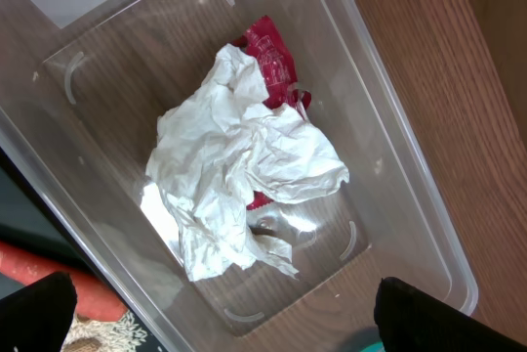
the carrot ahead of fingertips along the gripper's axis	4 inches.
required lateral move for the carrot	Left.
